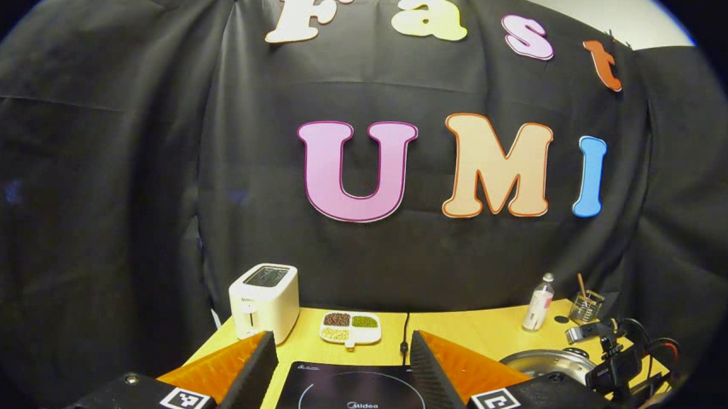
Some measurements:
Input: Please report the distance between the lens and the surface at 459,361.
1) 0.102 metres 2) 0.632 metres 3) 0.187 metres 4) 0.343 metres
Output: 1
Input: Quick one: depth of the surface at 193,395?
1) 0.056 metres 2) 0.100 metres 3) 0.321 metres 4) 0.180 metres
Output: 1
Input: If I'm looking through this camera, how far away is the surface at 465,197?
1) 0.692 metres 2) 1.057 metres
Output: 1
